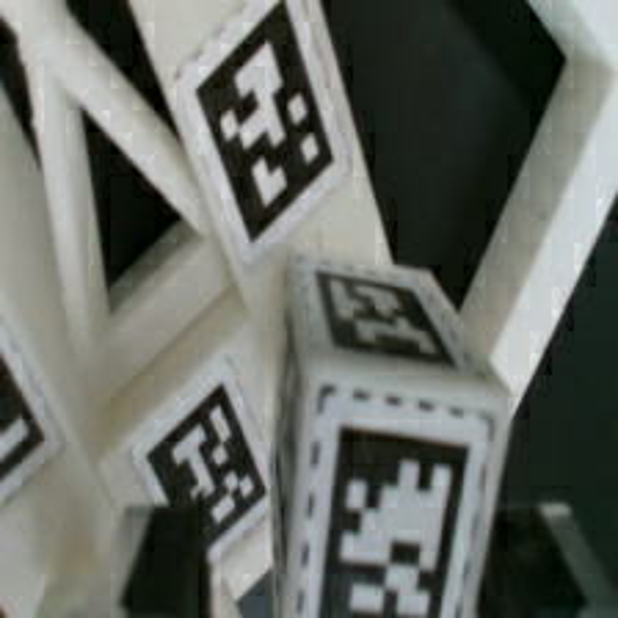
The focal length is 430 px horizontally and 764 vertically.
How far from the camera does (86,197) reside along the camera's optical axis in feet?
0.330

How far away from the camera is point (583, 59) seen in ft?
0.570

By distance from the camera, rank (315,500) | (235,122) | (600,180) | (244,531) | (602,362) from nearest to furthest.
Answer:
(315,500) < (235,122) < (244,531) < (600,180) < (602,362)

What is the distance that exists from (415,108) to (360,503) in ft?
0.460

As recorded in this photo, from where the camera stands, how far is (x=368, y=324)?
62 millimetres

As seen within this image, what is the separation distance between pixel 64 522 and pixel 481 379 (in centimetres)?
9.1

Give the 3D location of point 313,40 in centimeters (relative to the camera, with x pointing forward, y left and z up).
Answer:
(8.3, 0.0, 2.8)

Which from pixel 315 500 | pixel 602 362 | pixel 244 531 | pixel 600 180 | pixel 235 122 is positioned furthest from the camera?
pixel 602 362

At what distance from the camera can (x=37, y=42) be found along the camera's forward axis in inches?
3.41

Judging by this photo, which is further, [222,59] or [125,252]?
[125,252]

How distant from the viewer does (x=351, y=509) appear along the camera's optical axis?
6.4 cm

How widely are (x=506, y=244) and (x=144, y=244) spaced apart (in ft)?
0.508

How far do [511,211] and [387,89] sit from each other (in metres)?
0.064

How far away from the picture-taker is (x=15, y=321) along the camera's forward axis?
8.9 centimetres

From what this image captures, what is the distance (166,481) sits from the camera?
101 millimetres

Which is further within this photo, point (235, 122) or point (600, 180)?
point (600, 180)

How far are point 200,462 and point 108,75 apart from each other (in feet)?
0.167

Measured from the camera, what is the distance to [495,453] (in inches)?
2.52

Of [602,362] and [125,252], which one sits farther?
[602,362]

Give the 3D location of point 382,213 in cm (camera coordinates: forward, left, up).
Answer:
(19.2, -3.0, 2.2)

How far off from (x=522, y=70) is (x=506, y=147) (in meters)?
0.019

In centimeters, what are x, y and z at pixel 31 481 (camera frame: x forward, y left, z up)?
(9.7, 6.2, -2.2)

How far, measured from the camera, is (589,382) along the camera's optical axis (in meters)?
0.226
